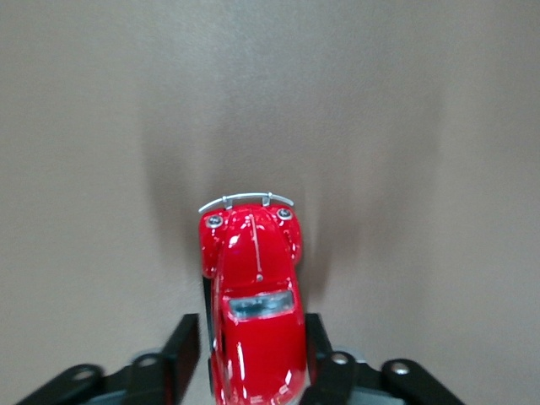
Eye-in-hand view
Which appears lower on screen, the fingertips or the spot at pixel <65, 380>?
The spot at pixel <65, 380>.
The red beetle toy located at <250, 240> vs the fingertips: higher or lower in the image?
Higher.
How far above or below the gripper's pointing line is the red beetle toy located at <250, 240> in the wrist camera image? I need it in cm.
Up 5.0 cm.
